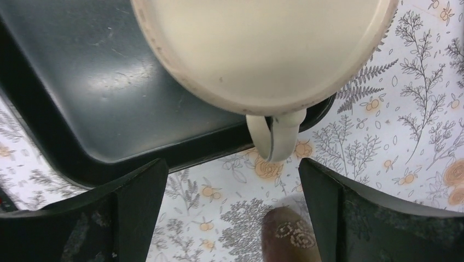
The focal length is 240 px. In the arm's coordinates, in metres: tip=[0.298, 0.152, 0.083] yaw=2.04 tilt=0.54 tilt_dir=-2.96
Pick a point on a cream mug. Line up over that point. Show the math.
Cream mug: at (263, 55)
Where the gripper would land: (220, 125)
Offset right in the image ~ 0.007 m
Offset up in the image ~ 0.066 m
Image right, in the arm's axes = (cos(yaw), sin(yaw)) = (cos(2.04), sin(2.04)) = (-0.452, 0.892)
Image up, in the arm's axes = (-sin(yaw), cos(yaw)) = (-0.892, -0.452)
Move = offset right * image right + offset up * image up = 0.007 * (-0.452, 0.892) + 0.066 * (-0.892, -0.452) = (-0.062, -0.024) m
New position = tip + move = (0.298, 0.152) + (-0.062, -0.024) = (0.236, 0.128) m
Distance to move = sqrt((-0.062)**2 + (-0.024)**2) = 0.066 m
Lined up to begin with (within 0.02 m)? 0.066 >= 0.02, so no
